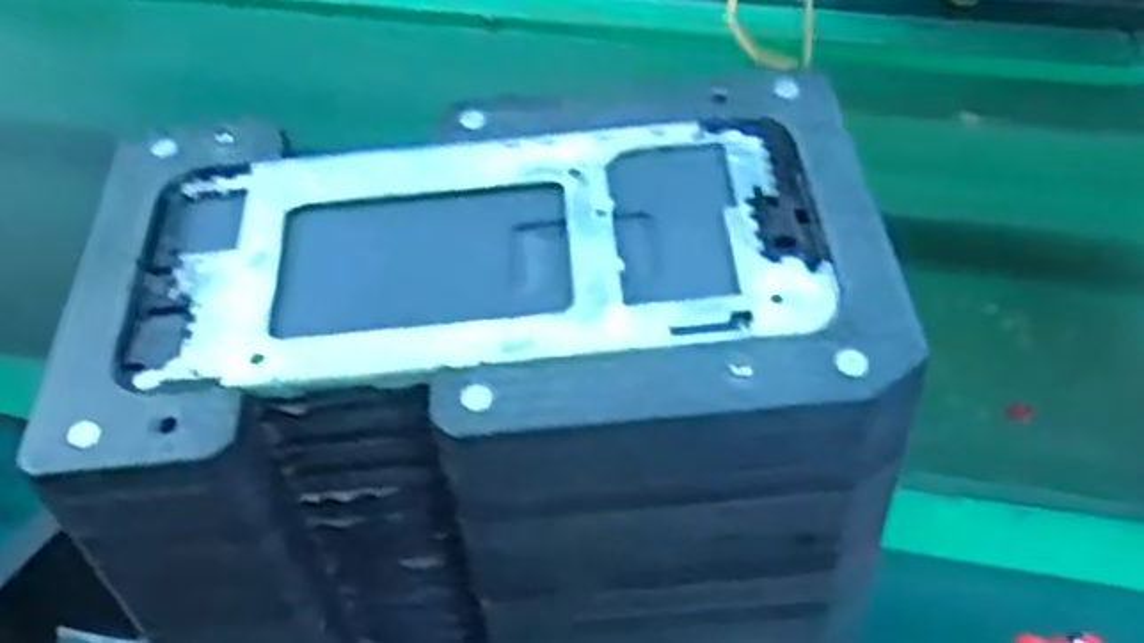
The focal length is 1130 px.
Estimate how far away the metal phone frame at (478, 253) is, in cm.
27.0
